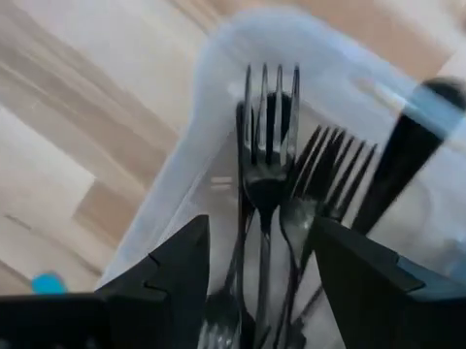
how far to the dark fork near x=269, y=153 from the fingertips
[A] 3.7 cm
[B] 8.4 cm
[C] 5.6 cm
[C] 5.6 cm
